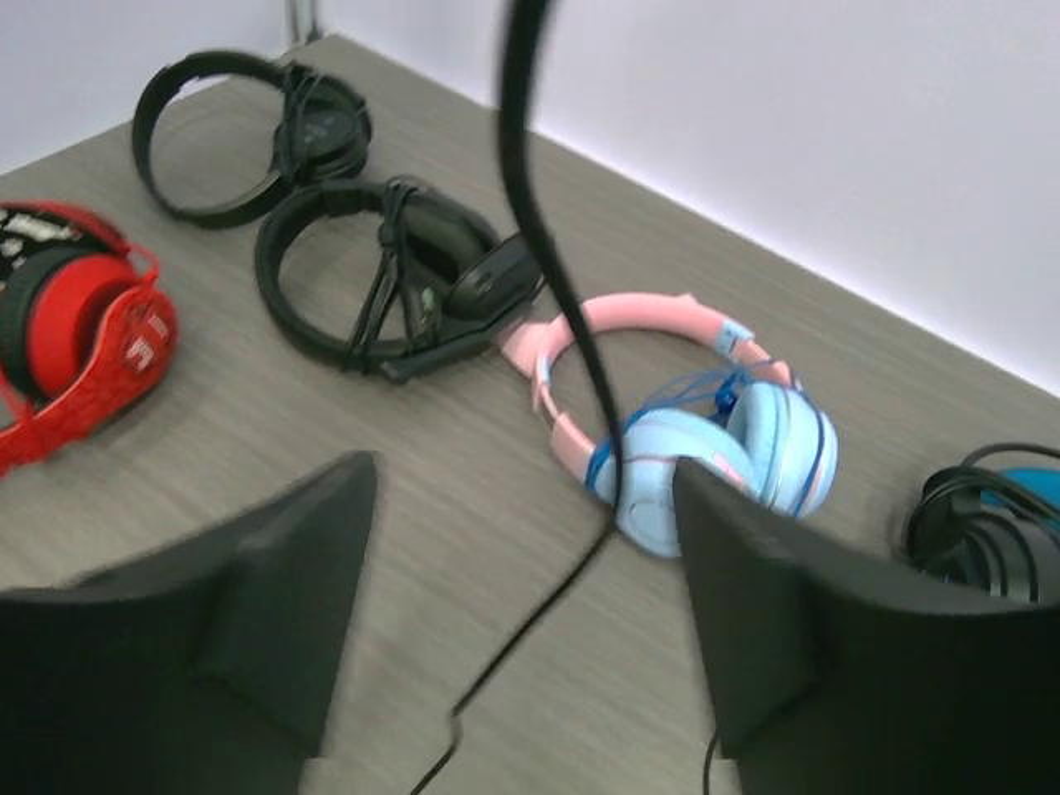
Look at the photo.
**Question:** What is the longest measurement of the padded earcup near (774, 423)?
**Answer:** 8 cm

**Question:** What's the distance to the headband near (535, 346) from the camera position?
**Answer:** 44 cm

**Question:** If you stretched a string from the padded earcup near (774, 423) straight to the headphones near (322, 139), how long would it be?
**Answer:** 38 cm

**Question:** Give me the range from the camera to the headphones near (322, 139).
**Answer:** 48 cm

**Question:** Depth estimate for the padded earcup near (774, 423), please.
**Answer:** 37 cm

